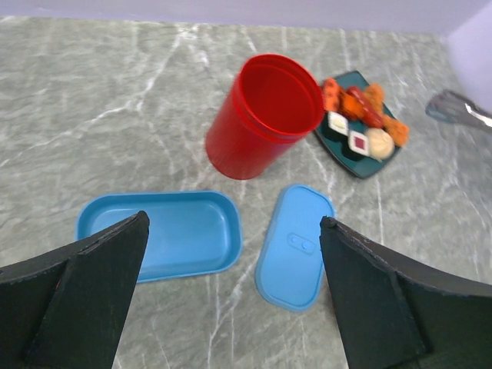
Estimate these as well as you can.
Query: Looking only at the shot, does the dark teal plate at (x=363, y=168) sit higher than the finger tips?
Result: Yes.
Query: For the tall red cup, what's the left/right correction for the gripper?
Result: Right 4.0 cm.
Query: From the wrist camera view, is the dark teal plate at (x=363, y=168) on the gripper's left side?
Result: No.
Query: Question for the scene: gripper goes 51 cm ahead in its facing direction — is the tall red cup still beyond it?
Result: No.
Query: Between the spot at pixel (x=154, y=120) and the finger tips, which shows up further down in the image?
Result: The finger tips.
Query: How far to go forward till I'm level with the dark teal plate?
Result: Approximately 27.7 cm.
